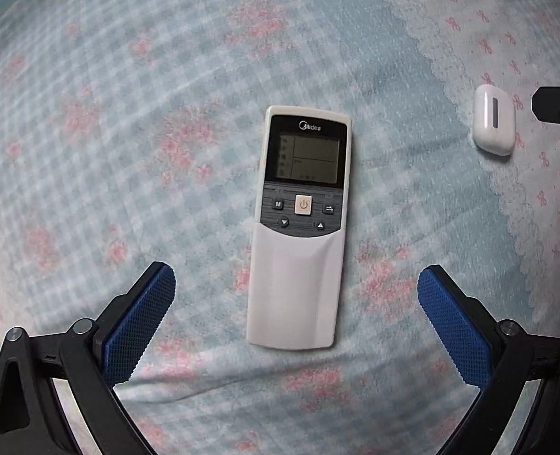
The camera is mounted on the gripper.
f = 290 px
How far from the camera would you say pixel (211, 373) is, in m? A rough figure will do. It's roughly 0.19 metres from the lens.
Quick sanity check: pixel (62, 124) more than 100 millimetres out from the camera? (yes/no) yes
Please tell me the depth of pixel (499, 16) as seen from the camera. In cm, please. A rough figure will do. It's about 17 centimetres away.
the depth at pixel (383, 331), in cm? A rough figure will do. About 19 centimetres.
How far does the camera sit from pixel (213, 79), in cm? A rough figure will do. 18 centimetres.
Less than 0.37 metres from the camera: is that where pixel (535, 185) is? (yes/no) yes
